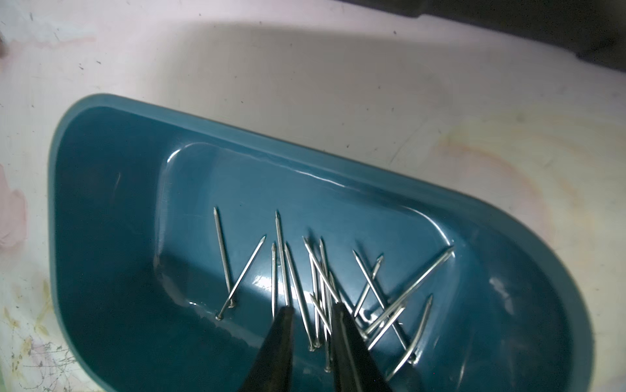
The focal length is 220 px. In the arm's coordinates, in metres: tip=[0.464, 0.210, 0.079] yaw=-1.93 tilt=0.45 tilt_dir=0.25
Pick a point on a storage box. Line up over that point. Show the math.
Storage box: at (101, 203)
Spot straight below the gripper: (333, 264)
Gap right in the picture ≈ -0.149 m
Gap up in the picture ≈ 0.037 m
Picture right, in the arm's axes = (cos(yaw), sin(yaw)) = (cos(-1.93), sin(-1.93)) = (-0.352, -0.936)
Picture up, in the arm's axes = (-sin(yaw), cos(yaw)) = (0.936, -0.352)
Move = gap right × picture right + gap up × picture up = -0.149 × (-0.352, -0.936) + 0.037 × (0.936, -0.352) = (0.087, 0.126) m
Goal = tip + move = (0.464, 0.210) + (0.087, 0.126) = (0.551, 0.336) m
Distance to move = √(0.087² + 0.126²) = 0.153 m
Lined up already (within 0.02 m)? 0.153 ≥ 0.02, so no
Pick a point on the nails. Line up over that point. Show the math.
Nails: at (322, 282)
Spot straight below the gripper: (333, 264)
Gap right in the picture ≈ -0.007 m
Gap up in the picture ≈ -0.012 m
Picture right, in the arm's axes = (cos(yaw), sin(yaw)) = (cos(-1.93), sin(-1.93)) = (-0.352, -0.936)
Picture up, in the arm's axes = (-sin(yaw), cos(yaw)) = (0.936, -0.352)
Move = gap right × picture right + gap up × picture up = -0.007 × (-0.352, -0.936) + (-0.012) × (0.936, -0.352) = (-0.009, 0.011) m
Goal = tip + move = (0.464, 0.210) + (-0.009, 0.011) = (0.455, 0.221) m
Distance to move = √((-0.009)² + 0.011²) = 0.014 m
Lined up already (within 0.02 m)? 0.014 < 0.02, so yes
